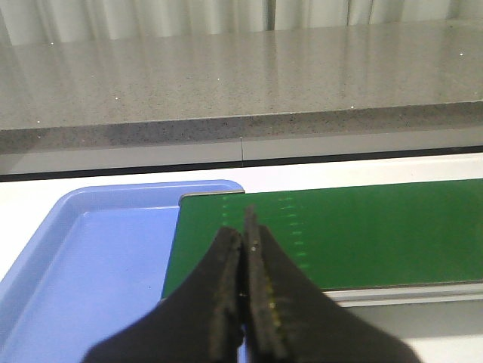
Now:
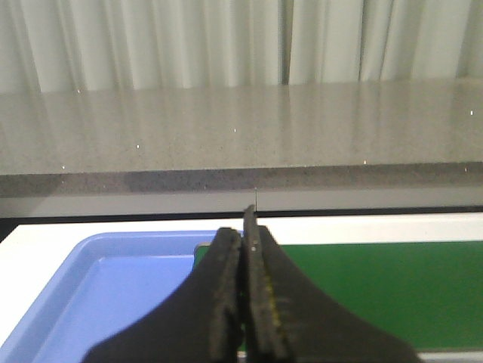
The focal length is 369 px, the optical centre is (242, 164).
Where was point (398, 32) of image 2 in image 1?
out of view
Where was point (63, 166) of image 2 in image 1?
[38, 121]
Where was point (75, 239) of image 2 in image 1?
[56, 195]
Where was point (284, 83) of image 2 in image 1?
[269, 29]
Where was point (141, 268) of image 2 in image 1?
[127, 221]
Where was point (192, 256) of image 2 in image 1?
[177, 207]
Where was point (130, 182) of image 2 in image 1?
[111, 135]
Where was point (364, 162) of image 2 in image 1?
[352, 107]
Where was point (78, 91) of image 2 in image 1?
[52, 43]
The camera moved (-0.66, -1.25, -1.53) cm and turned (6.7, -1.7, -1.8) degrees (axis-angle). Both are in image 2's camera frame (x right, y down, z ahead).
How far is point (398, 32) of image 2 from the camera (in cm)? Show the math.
Match in image 1: out of view, so can't triangulate
Estimated depth: about 112.7 cm
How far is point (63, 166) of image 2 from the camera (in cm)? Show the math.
Match in image 1: (38, 121)
Lens distortion: small
Without the rotation = (38, 121) rotated by (-6.7, 1.7, 1.8) degrees = (54, 159)
Parallax in x = 54 - 63 = -9 px, too small to triangulate
Estimated depth: about 63.0 cm
